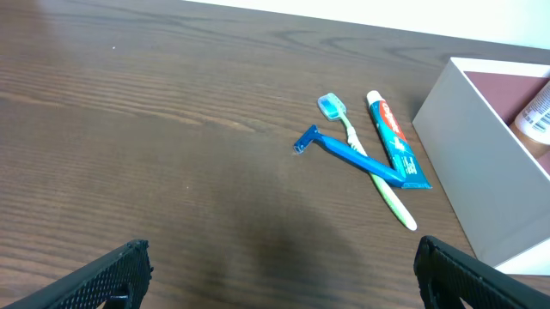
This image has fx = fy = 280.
**If the image were rotated by four quarter turns, would the box at (493, 177) sit on the left or right?**
right

**To grab the bottle at (529, 127), should the operator jog the gripper to the right or left, as seen in the camera image?**
right

